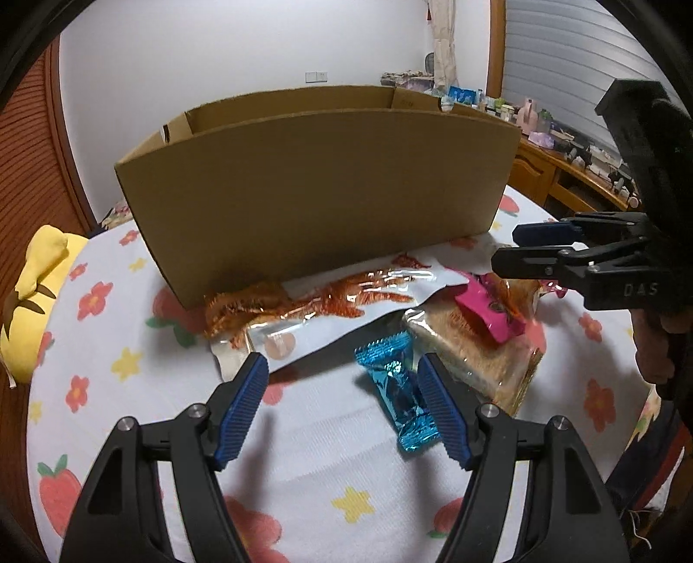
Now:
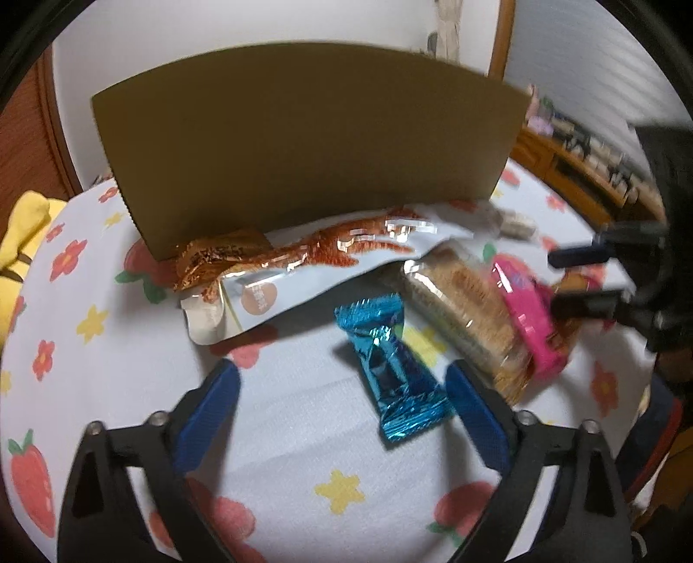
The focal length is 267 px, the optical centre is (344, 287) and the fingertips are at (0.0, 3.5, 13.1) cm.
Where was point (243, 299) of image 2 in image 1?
[266, 346]
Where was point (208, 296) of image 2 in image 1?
[235, 343]
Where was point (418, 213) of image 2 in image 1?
[419, 261]
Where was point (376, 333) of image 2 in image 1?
[390, 367]
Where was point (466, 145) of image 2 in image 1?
[461, 187]
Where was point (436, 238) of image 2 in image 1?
[433, 287]
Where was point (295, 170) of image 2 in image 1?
[307, 230]
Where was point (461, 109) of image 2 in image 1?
[454, 155]
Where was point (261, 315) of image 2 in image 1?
[282, 360]
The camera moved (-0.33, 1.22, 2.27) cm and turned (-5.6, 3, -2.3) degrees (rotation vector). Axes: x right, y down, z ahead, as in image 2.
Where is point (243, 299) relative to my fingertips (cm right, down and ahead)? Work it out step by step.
In image 1: (266, 346)
Lens distortion: too large to triangulate
Depth by eye ≈ 12.3 cm
Right of the camera ≈ -4.9 cm
Down from the camera ≈ 0.6 cm
From the fingertips = (right, down, depth) - fingertips = (-4.9, 0.6, 12.3) - (0.0, 3.5, 13.1) = (-4.9, -2.9, -0.8) cm
Is that point where the fingertips would close? no
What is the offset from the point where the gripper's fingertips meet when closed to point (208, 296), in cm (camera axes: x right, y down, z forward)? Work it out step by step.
In image 1: (235, 343)
Lens distortion: too large to triangulate
Depth by eye ≈ 12.0 cm
Right of the camera ≈ -6.8 cm
Down from the camera ≈ 0.4 cm
From the fingertips = (right, down, depth) - fingertips = (-6.8, 0.4, 12.0) - (0.0, 3.5, 13.1) = (-6.8, -3.1, -1.1) cm
Is that point where the fingertips would close? no
